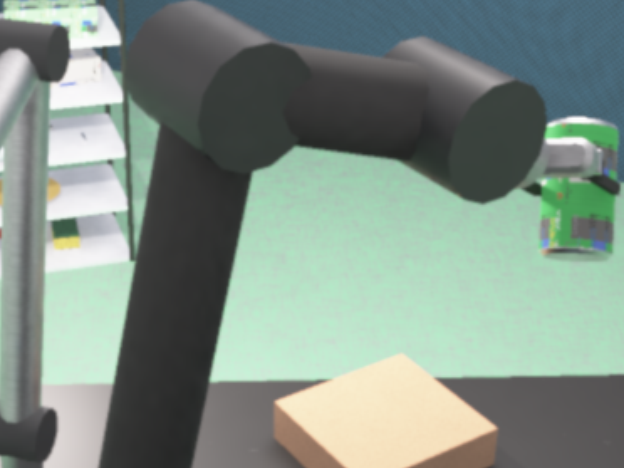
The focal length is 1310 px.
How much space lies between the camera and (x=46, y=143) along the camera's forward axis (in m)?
1.19

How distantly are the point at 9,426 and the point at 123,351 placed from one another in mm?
341

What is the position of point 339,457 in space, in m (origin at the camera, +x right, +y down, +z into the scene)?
(0.029, 0.229, 1.355)

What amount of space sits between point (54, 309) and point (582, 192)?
1.93m

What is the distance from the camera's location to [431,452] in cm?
136.6

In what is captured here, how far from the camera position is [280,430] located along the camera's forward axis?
144.2 cm

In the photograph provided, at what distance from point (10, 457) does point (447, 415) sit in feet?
1.51

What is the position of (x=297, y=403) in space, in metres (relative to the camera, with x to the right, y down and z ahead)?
(-0.015, 0.184, 1.435)

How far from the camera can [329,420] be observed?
1.41m

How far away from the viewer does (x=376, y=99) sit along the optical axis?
89.2cm

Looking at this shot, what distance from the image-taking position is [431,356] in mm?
2773

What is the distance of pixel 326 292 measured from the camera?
9.812ft

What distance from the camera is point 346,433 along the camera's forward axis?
4.561 feet

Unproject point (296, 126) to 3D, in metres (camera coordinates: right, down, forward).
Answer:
(-0.011, -0.073, 0.890)

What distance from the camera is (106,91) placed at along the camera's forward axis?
292.9 cm
